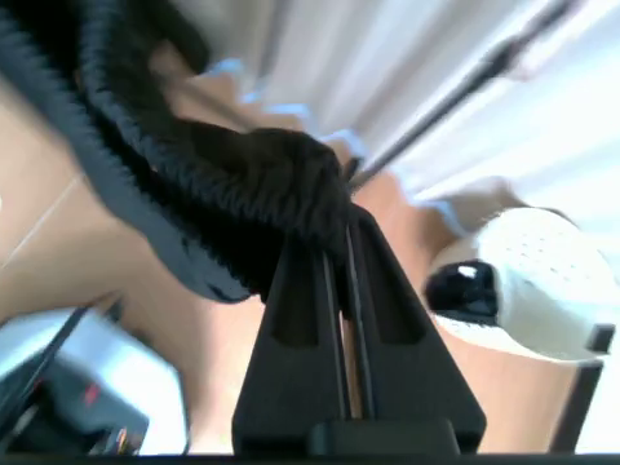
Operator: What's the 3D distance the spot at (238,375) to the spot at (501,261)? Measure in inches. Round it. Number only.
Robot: 36
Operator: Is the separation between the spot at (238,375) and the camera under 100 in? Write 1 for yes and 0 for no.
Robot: 1
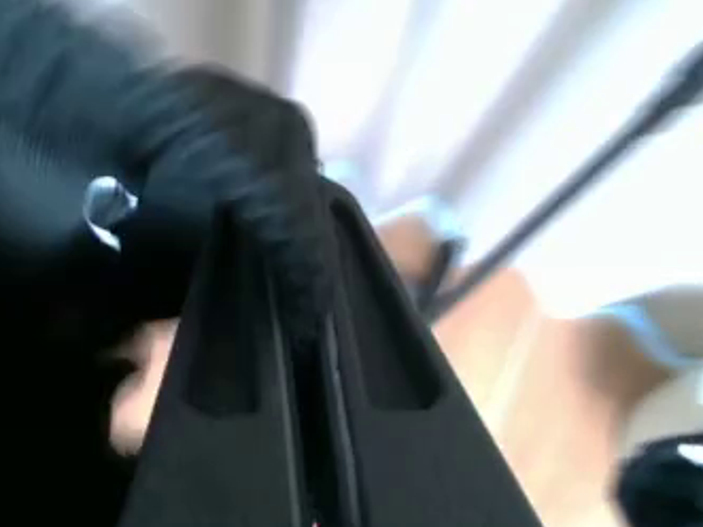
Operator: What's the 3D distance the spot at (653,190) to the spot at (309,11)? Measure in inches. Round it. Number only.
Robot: 21
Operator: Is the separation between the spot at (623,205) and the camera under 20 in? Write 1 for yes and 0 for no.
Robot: 0
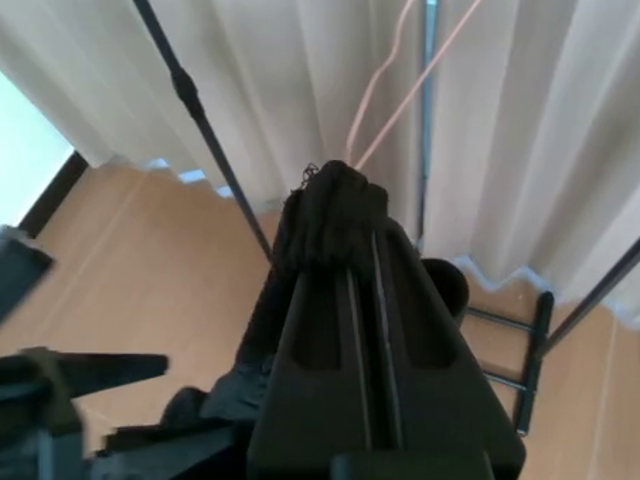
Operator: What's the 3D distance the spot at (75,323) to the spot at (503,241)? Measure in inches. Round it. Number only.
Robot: 54
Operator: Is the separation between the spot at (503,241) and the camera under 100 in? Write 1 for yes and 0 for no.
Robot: 1
